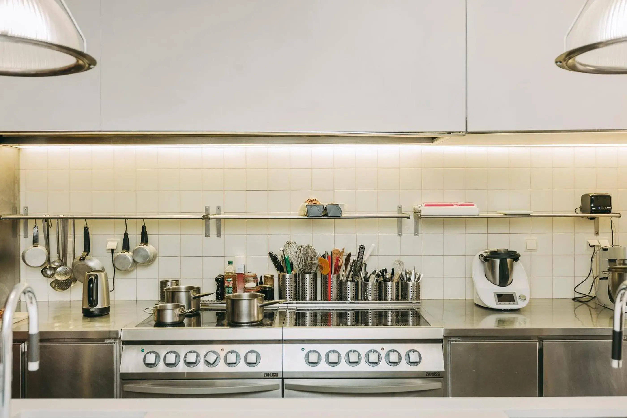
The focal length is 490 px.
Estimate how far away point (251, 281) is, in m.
2.55
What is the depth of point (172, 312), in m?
2.17
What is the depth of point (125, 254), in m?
2.62
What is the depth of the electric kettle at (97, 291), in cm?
228.1
